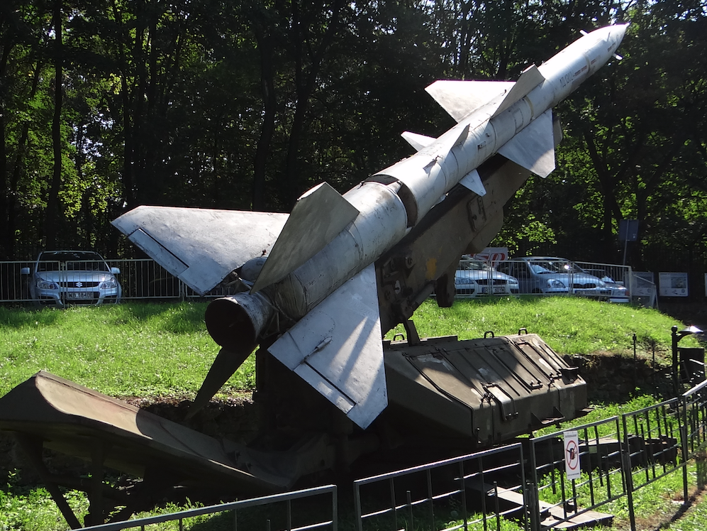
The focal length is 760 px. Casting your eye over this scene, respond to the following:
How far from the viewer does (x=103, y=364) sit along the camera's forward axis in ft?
29.3

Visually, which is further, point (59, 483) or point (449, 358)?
point (449, 358)

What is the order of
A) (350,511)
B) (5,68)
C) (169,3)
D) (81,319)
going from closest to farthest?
1. (350,511)
2. (81,319)
3. (169,3)
4. (5,68)

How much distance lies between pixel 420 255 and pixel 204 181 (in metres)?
18.0

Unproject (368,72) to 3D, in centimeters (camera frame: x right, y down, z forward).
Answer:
(43, -554, 2210)

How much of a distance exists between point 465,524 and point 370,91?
1856cm

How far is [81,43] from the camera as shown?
19.2 metres

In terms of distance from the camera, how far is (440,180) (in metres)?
7.00

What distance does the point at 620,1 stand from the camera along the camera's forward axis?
2314 centimetres

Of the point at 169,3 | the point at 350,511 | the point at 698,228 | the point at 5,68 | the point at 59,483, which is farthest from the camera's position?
the point at 698,228

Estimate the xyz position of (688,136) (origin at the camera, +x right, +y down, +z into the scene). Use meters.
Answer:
(10.11, -3.88, 22.79)

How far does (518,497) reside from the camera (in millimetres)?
6121

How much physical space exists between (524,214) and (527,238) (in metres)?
2.76

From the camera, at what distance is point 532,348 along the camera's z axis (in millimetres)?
8098

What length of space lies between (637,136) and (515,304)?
1269 cm

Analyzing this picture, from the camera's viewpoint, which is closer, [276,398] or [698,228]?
[276,398]

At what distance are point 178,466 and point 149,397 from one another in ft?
12.0

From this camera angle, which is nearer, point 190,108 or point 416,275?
point 416,275

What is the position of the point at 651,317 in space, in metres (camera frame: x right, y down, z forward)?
(6.06, 1.06, 15.36)

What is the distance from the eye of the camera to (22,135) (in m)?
23.7

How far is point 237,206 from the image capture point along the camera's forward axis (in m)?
22.3

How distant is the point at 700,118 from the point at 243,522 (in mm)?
21120

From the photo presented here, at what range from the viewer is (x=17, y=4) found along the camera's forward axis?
55.2ft
